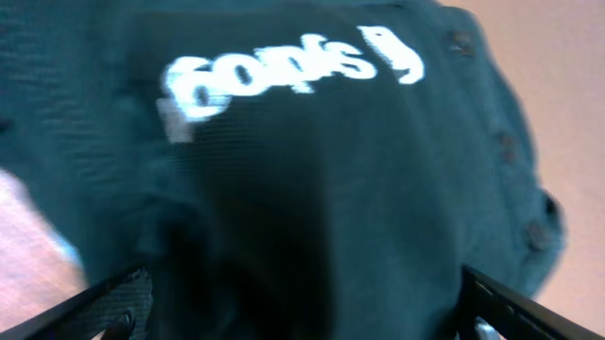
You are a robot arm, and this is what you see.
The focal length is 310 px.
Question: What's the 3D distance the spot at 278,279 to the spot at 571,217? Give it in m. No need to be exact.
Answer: 0.44 m

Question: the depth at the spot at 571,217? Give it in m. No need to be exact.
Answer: 0.37 m

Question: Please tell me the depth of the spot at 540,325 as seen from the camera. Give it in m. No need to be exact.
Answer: 0.06 m

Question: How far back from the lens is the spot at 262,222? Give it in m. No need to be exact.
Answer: 0.09 m

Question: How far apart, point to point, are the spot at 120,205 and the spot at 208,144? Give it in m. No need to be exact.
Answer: 0.03 m

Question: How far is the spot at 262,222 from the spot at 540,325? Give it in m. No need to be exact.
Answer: 0.07 m

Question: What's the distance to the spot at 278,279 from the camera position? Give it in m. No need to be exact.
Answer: 0.09 m

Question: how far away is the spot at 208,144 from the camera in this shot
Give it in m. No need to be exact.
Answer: 0.09 m

